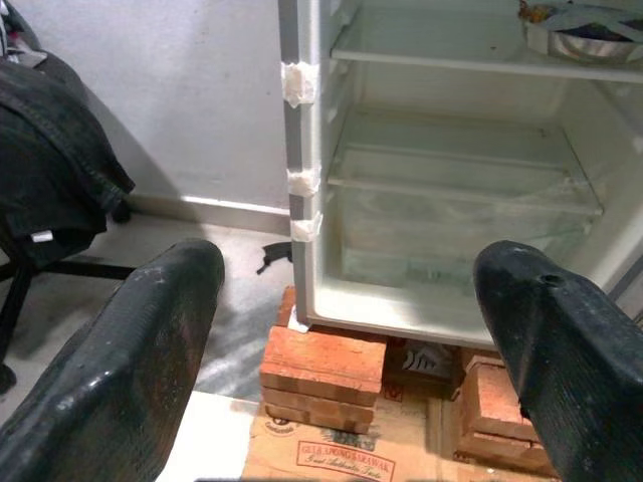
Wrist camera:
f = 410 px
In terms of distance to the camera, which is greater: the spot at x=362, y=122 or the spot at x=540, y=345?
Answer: spot at x=362, y=122
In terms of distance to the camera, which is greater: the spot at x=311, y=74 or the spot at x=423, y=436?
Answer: spot at x=423, y=436
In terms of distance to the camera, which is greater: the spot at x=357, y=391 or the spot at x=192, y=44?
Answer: spot at x=192, y=44
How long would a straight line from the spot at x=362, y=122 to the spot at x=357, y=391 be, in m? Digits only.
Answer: 0.463
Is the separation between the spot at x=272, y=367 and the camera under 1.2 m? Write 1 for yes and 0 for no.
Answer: 1
